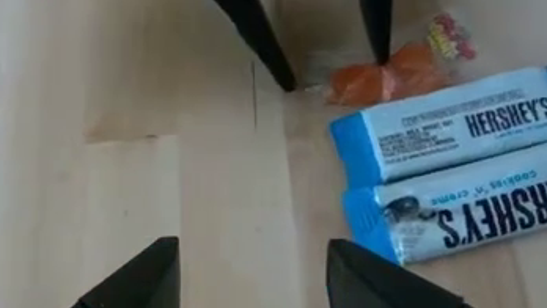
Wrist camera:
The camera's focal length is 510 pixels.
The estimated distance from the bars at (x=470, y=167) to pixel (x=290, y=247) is 7.2 centimeters.
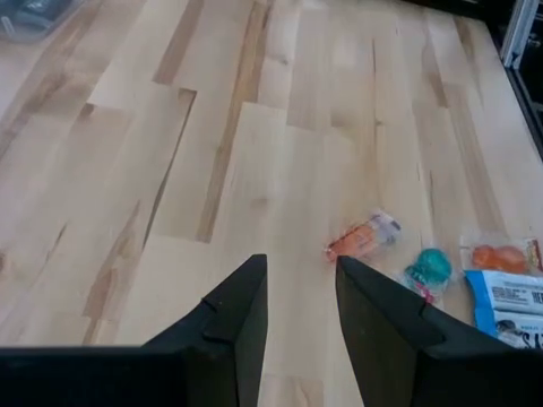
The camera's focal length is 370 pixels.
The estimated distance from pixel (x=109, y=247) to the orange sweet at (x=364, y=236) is 18.8 centimeters.
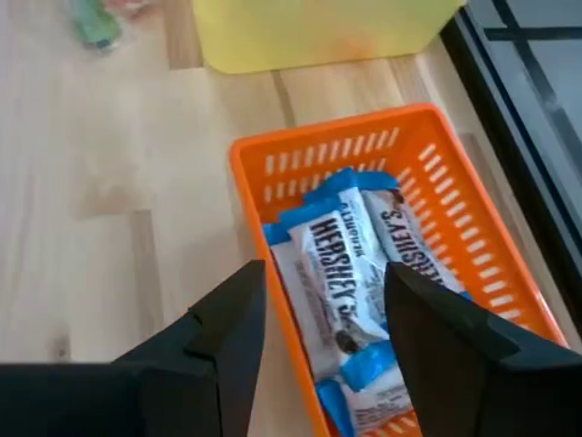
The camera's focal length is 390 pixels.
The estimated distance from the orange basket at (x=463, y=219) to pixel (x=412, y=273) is 11.7 centimeters.
